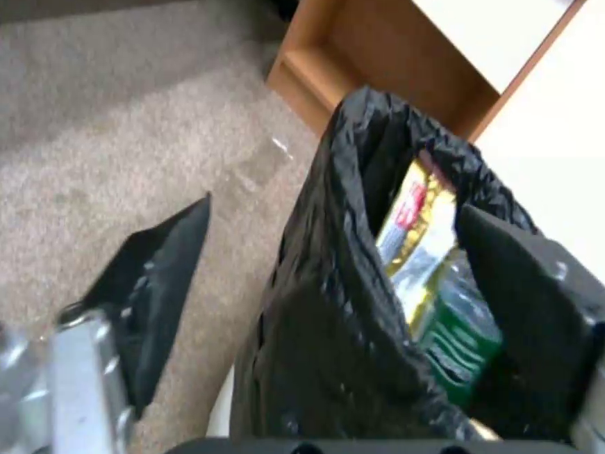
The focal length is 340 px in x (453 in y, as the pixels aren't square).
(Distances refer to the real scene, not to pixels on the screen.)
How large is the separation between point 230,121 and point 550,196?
36.26 inches

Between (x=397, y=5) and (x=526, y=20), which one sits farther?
(x=397, y=5)

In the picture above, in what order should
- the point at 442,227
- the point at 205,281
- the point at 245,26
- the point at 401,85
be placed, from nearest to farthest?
the point at 442,227 → the point at 205,281 → the point at 245,26 → the point at 401,85

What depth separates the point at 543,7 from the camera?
0.521 meters

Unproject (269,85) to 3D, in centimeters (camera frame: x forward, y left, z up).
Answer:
(74.0, 7.2, 23.2)

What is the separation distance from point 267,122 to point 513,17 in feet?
1.457

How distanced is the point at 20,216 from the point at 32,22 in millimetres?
262

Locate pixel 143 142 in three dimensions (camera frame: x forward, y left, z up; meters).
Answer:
(0.469, 0.219, 0.088)

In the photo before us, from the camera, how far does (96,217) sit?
37.7 centimetres

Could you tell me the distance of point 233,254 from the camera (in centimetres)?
45.7

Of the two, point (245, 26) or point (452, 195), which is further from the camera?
point (245, 26)

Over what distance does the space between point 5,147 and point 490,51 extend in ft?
2.265

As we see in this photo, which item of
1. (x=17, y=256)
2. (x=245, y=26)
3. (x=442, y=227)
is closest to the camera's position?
(x=442, y=227)

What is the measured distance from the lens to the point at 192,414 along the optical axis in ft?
1.086

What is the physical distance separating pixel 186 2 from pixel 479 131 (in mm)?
638

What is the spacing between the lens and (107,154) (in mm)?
427

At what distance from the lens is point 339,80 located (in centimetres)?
80.5

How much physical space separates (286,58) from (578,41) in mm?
743

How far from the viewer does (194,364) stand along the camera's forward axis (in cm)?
35.5

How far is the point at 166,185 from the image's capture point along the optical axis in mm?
451

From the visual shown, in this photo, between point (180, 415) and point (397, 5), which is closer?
point (180, 415)

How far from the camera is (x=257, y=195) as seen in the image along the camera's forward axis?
538 mm

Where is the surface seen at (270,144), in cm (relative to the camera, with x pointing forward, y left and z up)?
(62.9, 5.8, 11.5)
